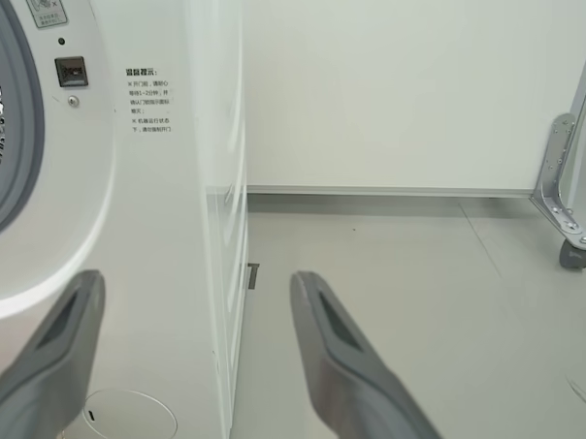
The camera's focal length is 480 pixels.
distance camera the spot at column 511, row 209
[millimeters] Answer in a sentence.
I'd say 1176 millimeters.
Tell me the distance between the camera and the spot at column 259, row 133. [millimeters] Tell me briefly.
Somewhere near 989 millimeters.
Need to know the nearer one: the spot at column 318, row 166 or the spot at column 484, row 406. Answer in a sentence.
The spot at column 484, row 406 is the nearer one.
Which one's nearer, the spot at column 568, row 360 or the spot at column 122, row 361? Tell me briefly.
Closer: the spot at column 122, row 361
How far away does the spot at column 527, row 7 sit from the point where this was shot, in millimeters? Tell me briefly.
Maybe 886 millimeters.
